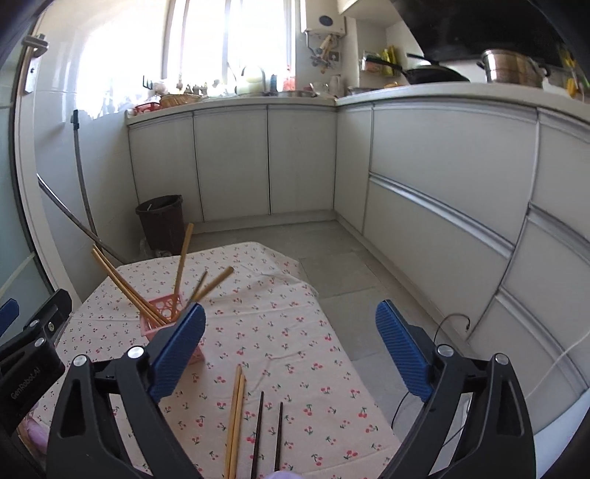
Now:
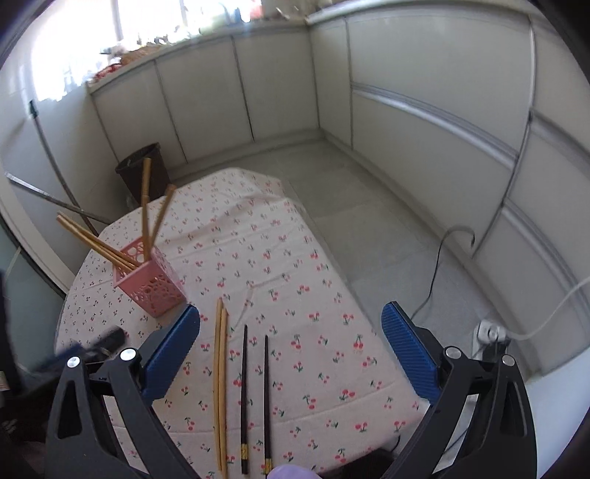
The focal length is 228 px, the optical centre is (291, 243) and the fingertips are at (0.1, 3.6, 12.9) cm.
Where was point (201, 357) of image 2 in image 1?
[216, 413]
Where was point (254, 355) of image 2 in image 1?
[269, 417]
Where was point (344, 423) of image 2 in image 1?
[347, 477]
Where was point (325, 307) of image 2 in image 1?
[335, 383]
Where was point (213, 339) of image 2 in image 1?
[230, 399]
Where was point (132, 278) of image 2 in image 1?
[162, 332]
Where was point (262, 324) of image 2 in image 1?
[278, 392]
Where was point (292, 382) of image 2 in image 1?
[302, 442]
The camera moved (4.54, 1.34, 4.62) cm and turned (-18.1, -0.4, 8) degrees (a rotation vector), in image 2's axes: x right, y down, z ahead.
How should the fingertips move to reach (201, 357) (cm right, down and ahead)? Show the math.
In image 1: (216, 413)
Lens distortion: too large to triangulate
Depth: about 25.8 cm
Right of the camera: about -11.9 cm
Down from the camera: about 15.0 cm
Offset = (right, down, depth) - fingertips = (-11.9, 15.0, 25.8) - (0.1, 3.6, 12.9) = (-12.0, 11.4, 12.9) cm
Between the fingers? no
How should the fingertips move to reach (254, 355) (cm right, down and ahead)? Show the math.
In image 1: (269, 417)
Lens distortion: too large to triangulate
Depth: about 25.7 cm
Right of the camera: about -4.5 cm
Down from the camera: about 13.9 cm
Offset = (right, down, depth) - fingertips = (-4.5, 13.9, 25.7) - (0.1, 3.6, 12.9) = (-4.6, 10.3, 12.8) cm
Between the fingers? no
